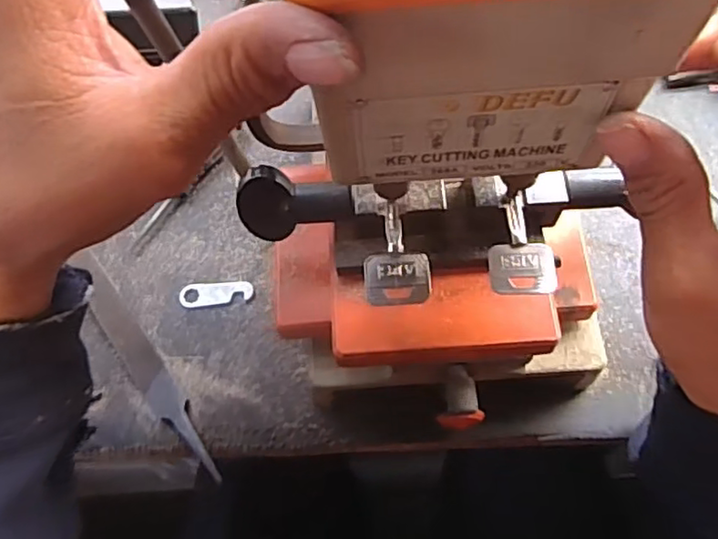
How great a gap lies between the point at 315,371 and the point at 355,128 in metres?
0.161

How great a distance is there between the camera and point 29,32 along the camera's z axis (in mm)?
151

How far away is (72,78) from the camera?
15.4cm

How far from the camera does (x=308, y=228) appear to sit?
333 mm

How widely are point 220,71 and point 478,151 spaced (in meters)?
0.101

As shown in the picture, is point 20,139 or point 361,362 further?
point 361,362

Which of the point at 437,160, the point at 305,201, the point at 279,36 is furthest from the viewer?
the point at 305,201

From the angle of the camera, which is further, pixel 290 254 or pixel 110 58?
pixel 290 254

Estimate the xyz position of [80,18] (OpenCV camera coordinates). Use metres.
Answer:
(-0.068, -0.062, 0.156)

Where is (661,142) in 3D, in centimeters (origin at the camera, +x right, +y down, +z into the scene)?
(9.4, -3.9, 19.6)

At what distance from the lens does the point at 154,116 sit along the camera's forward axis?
153mm

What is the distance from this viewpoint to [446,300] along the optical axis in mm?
299

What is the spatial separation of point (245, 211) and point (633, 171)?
16.8 centimetres

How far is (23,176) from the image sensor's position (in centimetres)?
16.1

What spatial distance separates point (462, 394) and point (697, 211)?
0.483ft

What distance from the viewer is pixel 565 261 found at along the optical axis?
1.065 feet

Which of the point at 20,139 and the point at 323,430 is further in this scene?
the point at 323,430

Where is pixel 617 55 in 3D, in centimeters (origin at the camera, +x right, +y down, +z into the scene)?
(7.1, -5.9, 17.5)

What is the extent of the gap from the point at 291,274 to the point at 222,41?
18.5 cm

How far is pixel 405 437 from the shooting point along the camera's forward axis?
0.355 metres

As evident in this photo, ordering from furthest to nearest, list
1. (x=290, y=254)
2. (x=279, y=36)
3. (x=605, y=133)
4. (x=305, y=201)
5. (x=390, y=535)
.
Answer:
1. (x=390, y=535)
2. (x=290, y=254)
3. (x=305, y=201)
4. (x=605, y=133)
5. (x=279, y=36)

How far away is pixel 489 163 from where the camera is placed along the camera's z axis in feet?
0.748

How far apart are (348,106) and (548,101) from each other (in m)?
0.062
